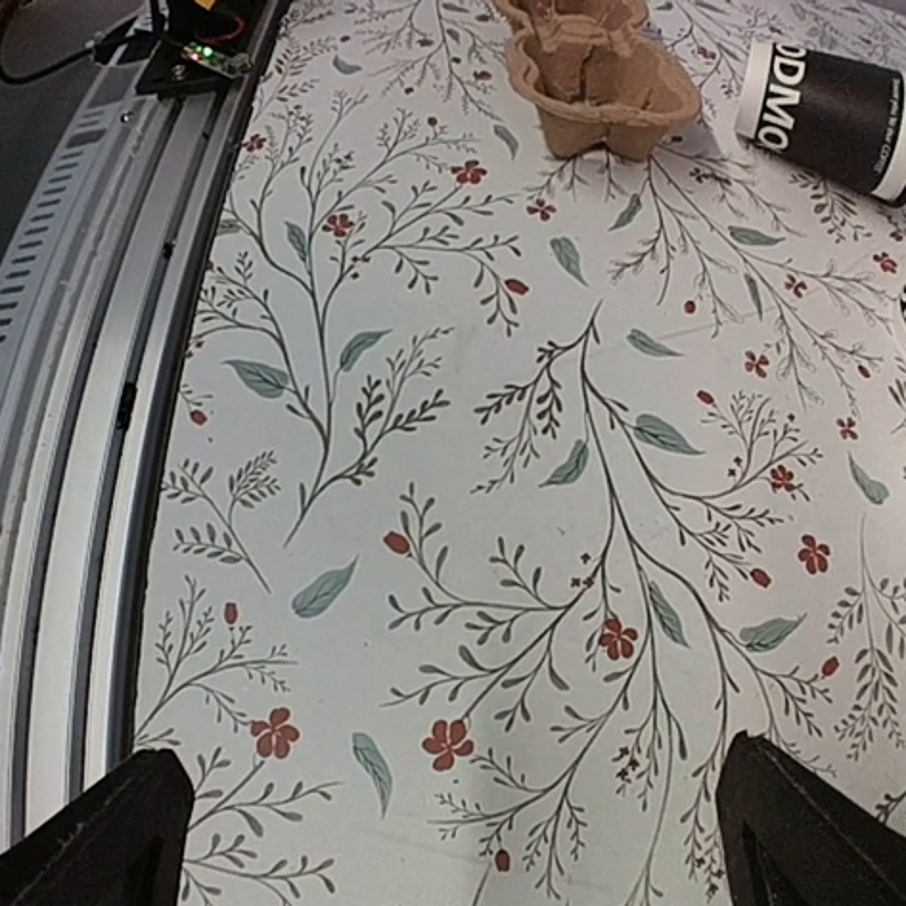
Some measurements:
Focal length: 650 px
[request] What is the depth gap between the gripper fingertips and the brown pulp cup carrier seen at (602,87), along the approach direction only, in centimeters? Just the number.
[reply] 34.5
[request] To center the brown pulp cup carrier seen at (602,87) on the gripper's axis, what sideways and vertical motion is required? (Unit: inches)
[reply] right by 3.9; up by 5.6
